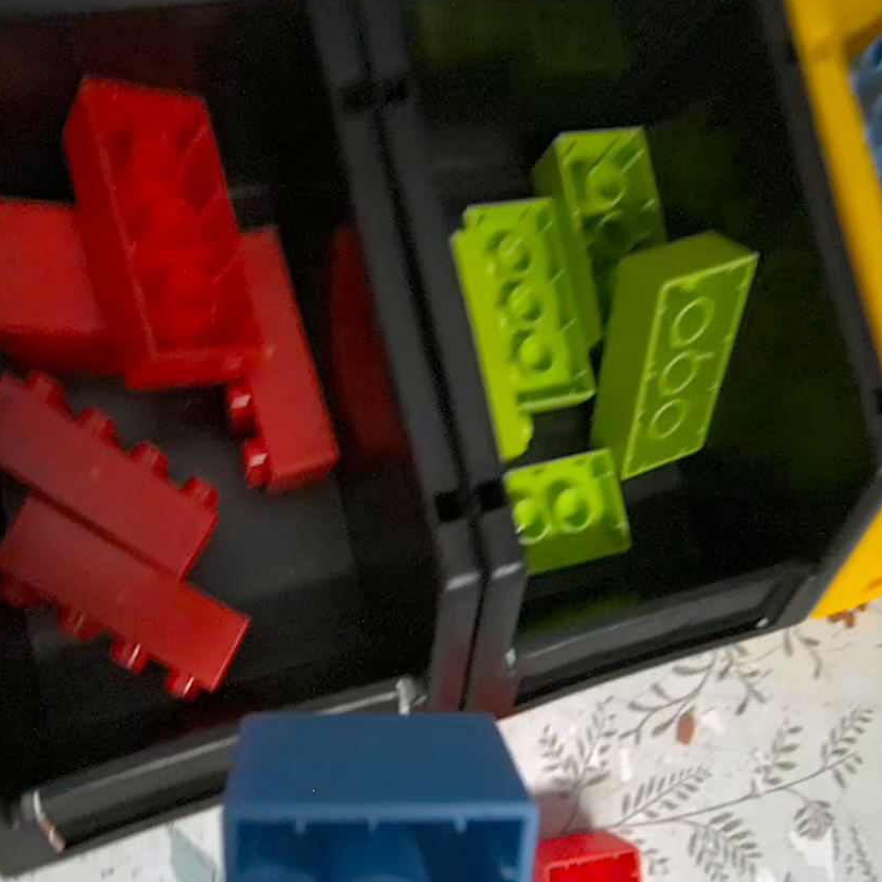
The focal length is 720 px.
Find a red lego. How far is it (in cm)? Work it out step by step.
Pixel: (54, 449)
Endpoints: (69, 511), (115, 439)
Size in pixels = sqrt((115 - 69)^2 + (511 - 439)^2) = 85 px
Actual size ≈ 2.1 cm
Distance from the camera = focal length * actual size / size in pixels = 720 * 2.1 / 85 = 17.8 cm
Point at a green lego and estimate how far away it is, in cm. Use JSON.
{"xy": [595, 173], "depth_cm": 23.7}
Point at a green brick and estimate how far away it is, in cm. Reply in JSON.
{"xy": [680, 284], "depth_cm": 19.6}
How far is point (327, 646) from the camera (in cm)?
22.4
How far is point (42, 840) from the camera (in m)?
0.17
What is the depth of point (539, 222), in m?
0.24
